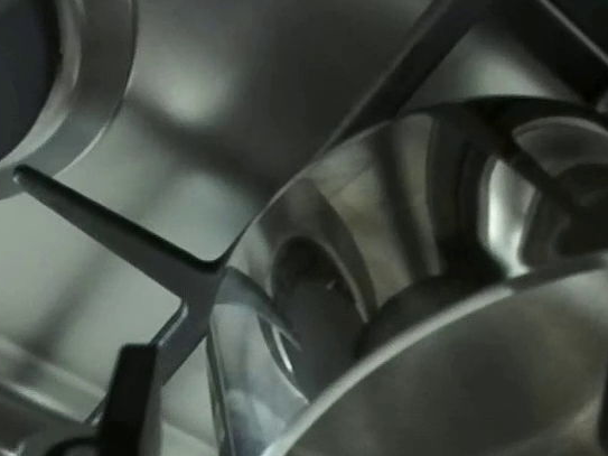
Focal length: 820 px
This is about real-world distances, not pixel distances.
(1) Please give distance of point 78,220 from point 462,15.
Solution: 12.4 cm
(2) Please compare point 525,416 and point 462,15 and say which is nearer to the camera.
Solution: point 462,15
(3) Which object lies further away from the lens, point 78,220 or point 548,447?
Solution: point 548,447
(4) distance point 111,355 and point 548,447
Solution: 18.0 cm
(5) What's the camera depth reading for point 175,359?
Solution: 27.1 cm
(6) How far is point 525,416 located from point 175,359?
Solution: 13.2 cm
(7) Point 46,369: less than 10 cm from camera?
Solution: no
